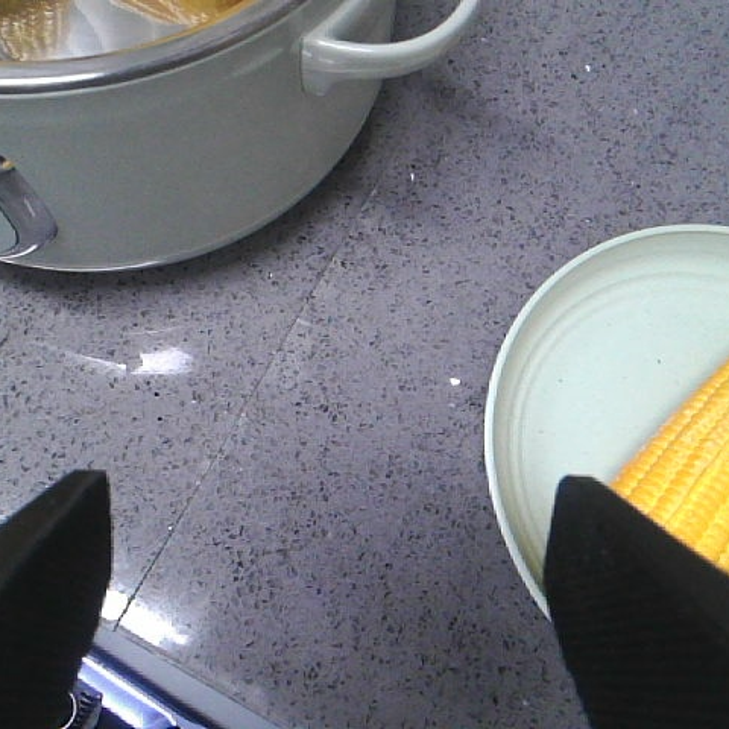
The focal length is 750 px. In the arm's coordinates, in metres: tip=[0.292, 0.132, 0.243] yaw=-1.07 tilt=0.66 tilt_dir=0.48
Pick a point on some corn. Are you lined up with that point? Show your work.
Corn: at (723, 470)
Going straight down, the gripper lands at: (315, 550)
Gap right in the picture ≈ 0.144 m
Gap up in the picture ≈ 0.030 m
Picture right, in the arm's axes = (cos(yaw), sin(yaw)) = (cos(-1.07), sin(-1.07)) = (0.480, -0.877)
Picture up, in the arm's axes = (-sin(yaw), cos(yaw)) = (0.877, 0.480)
Move = gap right × picture right + gap up × picture up = 0.144 × (0.480, -0.877) + 0.030 × (0.877, 0.480) = (0.095, -0.112) m
Target = tip + move = (0.292, 0.132) + (0.095, -0.112) = (0.387, 0.020) m
Distance to move = √(0.095² + (-0.112)²) = 0.147 m
Lined up (within 0.02 m)? 0.147 ≥ 0.02, so no
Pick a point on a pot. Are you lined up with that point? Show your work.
Pot: at (143, 155)
Going straight down, the gripper lands at: (315, 550)
Gap right in the picture ≈ -0.057 m
Gap up in the picture ≈ 0.113 m
Picture right, in the arm's axes = (cos(yaw), sin(yaw)) = (cos(-1.07), sin(-1.07)) = (0.480, -0.877)
Picture up, in the arm's axes = (-sin(yaw), cos(yaw)) = (0.877, 0.480)
Move = gap right × picture right + gap up × picture up = -0.057 × (0.480, -0.877) + 0.113 × (0.877, 0.480) = (0.072, 0.104) m
Target = tip + move = (0.292, 0.132) + (0.072, 0.104) = (0.364, 0.236) m
Distance to move = √(0.072² + 0.104²) = 0.126 m
Lined up (within 0.02 m)? 0.126 ≥ 0.02, so no
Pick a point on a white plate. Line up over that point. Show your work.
White plate: at (629, 327)
Going straight down, the gripper lands at: (315, 550)
Gap right in the picture ≈ 0.132 m
Gap up in the picture ≈ 0.095 m
Picture right, in the arm's axes = (cos(yaw), sin(yaw)) = (cos(-1.07), sin(-1.07)) = (0.480, -0.877)
Picture up, in the arm's axes = (-sin(yaw), cos(yaw)) = (0.877, 0.480)
Move = gap right × picture right + gap up × picture up = 0.132 × (0.480, -0.877) + 0.095 × (0.877, 0.480) = (0.147, -0.070) m
Target = tip + move = (0.292, 0.132) + (0.147, -0.070) = (0.439, 0.062) m
Distance to move = √(0.147² + (-0.070)²) = 0.163 m
Lined up already (within 0.02 m)? 0.163 ≥ 0.02, so no
